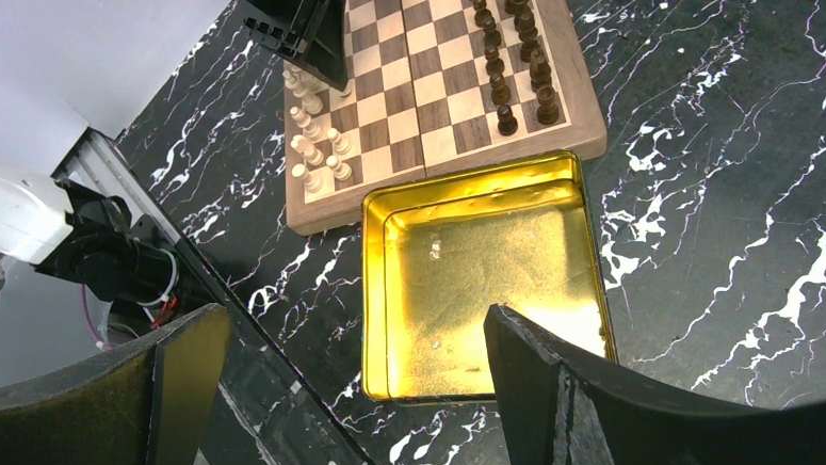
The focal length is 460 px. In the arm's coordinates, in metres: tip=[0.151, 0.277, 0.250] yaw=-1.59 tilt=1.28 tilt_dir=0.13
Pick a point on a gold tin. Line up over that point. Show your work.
Gold tin: pixel (479, 267)
Spot straight below the gripper: (497, 386)
Offset right in the image: about -0.005 m
Offset up in the image: about 0.094 m
Image right, in the arm's axes = (cos(yaw), sin(yaw)) = (cos(-1.59), sin(-1.59)) = (-0.019, -1.000)
Image up, in the arm's axes = (-sin(yaw), cos(yaw)) = (1.000, -0.019)
Move = offset right * image right + offset up * image up = -0.005 * (-0.019, -1.000) + 0.094 * (1.000, -0.019) = (0.094, 0.003) m
New position = tip + move = (0.151, 0.277) + (0.094, 0.003) = (0.245, 0.280) m
Distance to move = sqrt(0.094^2 + 0.003^2) = 0.094 m
Lined up already (within 0.02 m)? 0.094 >= 0.02, so no
